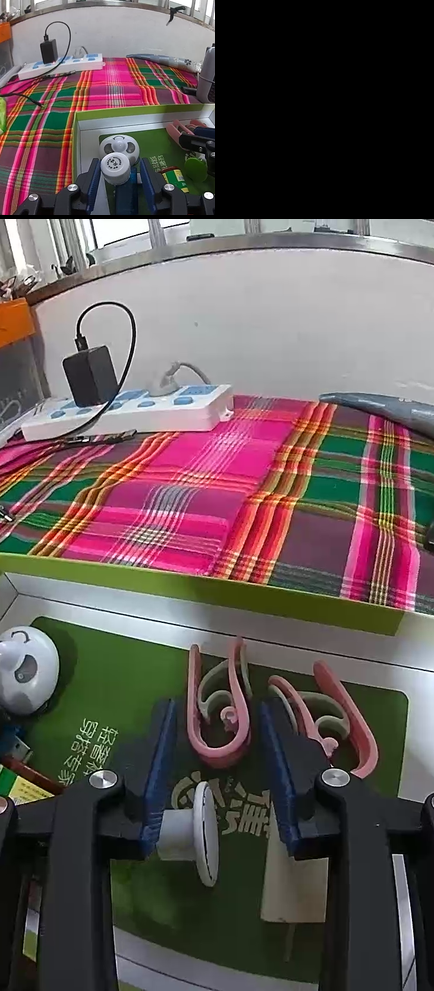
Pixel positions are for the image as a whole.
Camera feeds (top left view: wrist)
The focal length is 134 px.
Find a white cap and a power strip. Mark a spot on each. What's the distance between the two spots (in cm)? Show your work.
White cap: at (116, 168), depth ≈ 11.1 cm
Power strip: at (60, 66), depth ≈ 30.2 cm
Offset across the image ≈ 24.6 cm
Depth offset = 30.2 - 11.1 = 19.1 cm
Straight-line distance = sqrt(offset across the image^2 + depth offset^2) = sqrt(24.6^2 + 19.1^2) = 31.1 cm
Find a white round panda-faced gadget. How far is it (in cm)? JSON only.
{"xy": [118, 146], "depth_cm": 14.2}
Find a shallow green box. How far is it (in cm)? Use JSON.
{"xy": [141, 111], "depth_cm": 17.7}
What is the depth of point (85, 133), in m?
0.178
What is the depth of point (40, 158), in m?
0.149
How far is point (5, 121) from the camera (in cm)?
17.7
